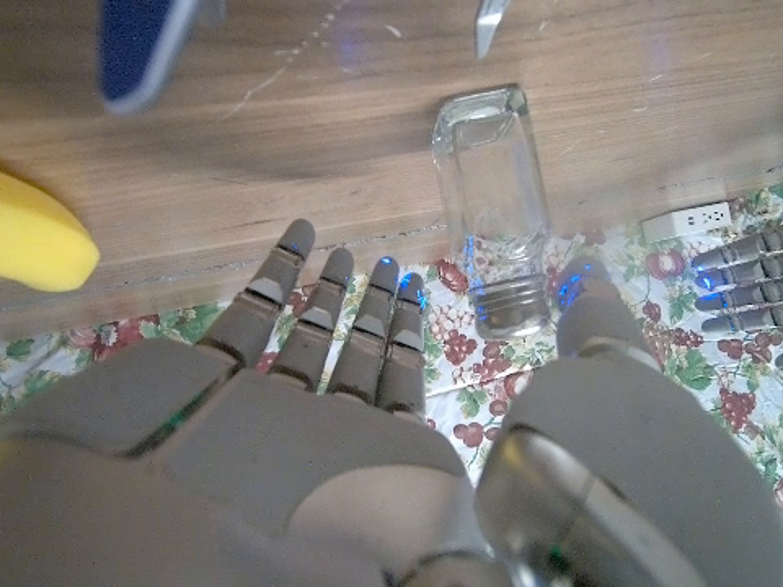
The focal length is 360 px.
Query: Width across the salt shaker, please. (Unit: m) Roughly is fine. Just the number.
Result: 0.04
